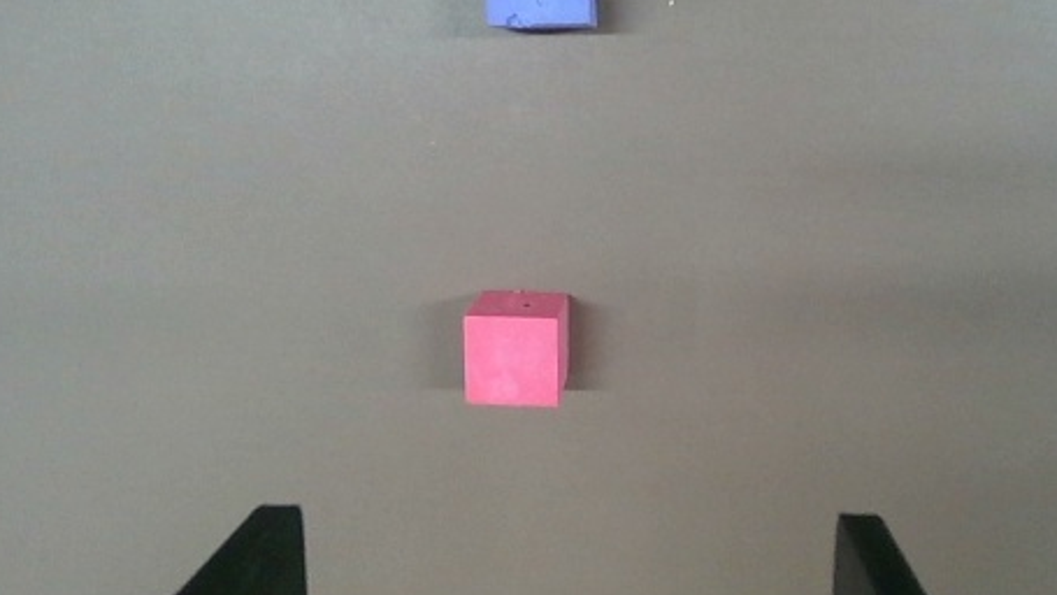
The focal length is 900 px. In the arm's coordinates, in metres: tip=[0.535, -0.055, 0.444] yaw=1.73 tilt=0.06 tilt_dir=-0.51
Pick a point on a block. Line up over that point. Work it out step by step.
Block: pixel (514, 328)
Going straight down, the gripper lands at: (639, 224)
Gap right in the image ~ -0.078 m
Gap up in the image ~ -0.058 m
Image right, in the arm's axes = (cos(yaw), sin(yaw)) = (cos(1.73), sin(1.73)) = (-0.159, 0.987)
Image up, in the arm's axes = (-sin(yaw), cos(yaw)) = (-0.987, -0.159)
Move = gap right * image right + gap up * image up = -0.078 * (-0.159, 0.987) + (-0.058) * (-0.987, -0.159) = (0.070, -0.068) m
New position = tip + move = (0.535, -0.055) + (0.070, -0.068) = (0.605, -0.123) m
Distance to move = sqrt(0.070**2 + (-0.068)**2) = 0.098 m
Lined up before moving (within 0.02 m)? 0.098 >= 0.02, so no
